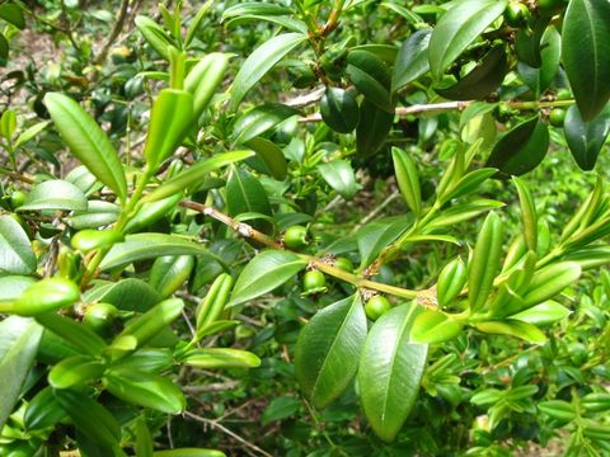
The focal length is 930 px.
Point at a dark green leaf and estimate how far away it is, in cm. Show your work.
Pixel: (331, 349)
Opposite edges: (311, 401), (356, 293)
Span in pixels = √((356 − 311)² + (401 − 293)²) = 117 px
Actual span ≈ 3.3 cm
Depth = focal length × actual span ÷ span in pixels = 930 × 3.3 ÷ 117 = 26.2 cm
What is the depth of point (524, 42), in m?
0.264
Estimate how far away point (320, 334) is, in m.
0.264
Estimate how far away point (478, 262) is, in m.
0.223
